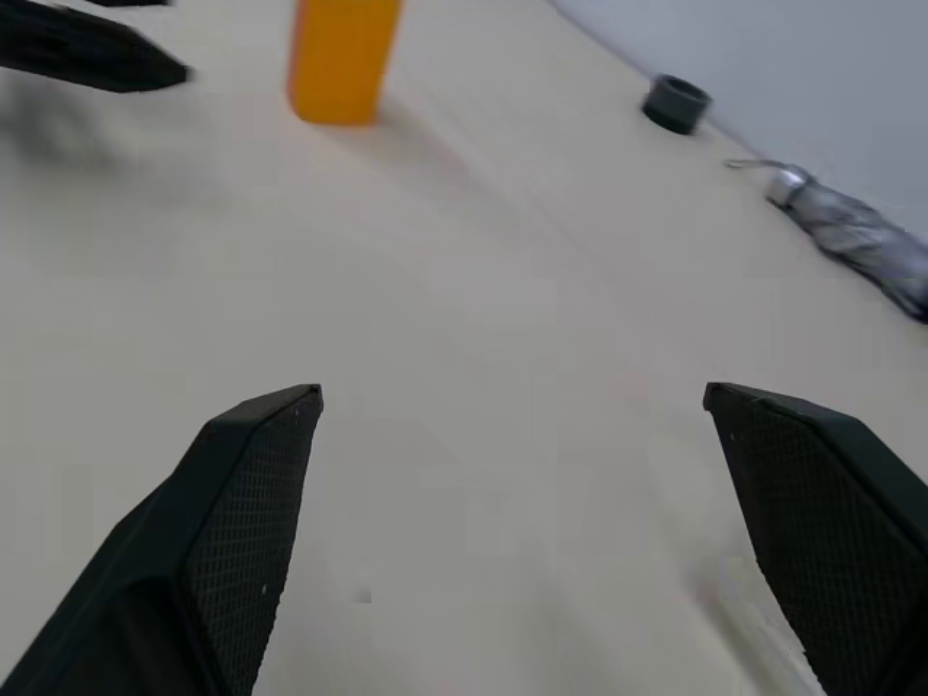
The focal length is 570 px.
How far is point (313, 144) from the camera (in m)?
0.35
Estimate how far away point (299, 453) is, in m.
0.09
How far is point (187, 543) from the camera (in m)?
0.06
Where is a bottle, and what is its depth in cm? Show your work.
Position in the image: (342, 36)
Edge pixels: (291, 54), (386, 64)
Size in pixels = sqrt((386 - 291)**2 + (64 - 54)**2) = 96 px
Physical size ~ 5.9 cm
Depth = focal length * physical size / size in pixels = 570 * 5.9 / 96 = 35.0 cm
